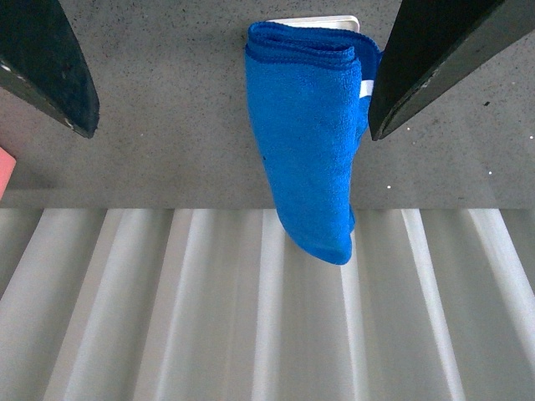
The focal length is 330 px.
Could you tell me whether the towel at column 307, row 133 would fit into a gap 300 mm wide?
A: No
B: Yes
B
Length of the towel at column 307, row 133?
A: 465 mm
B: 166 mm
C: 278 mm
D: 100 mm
C
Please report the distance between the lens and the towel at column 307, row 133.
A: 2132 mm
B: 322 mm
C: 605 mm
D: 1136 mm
B
